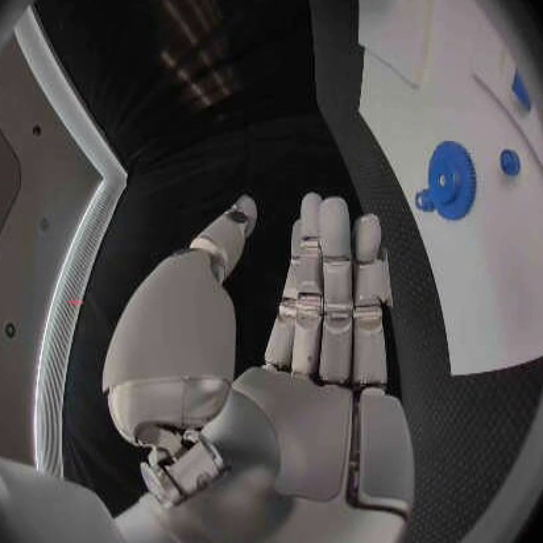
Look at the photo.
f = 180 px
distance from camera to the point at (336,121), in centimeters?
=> ~42.7cm
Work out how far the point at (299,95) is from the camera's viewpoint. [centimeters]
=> ~106.5cm
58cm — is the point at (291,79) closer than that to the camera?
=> no
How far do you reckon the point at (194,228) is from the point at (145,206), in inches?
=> ~22.2in
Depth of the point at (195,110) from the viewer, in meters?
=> ~1.063m
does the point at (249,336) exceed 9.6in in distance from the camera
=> yes
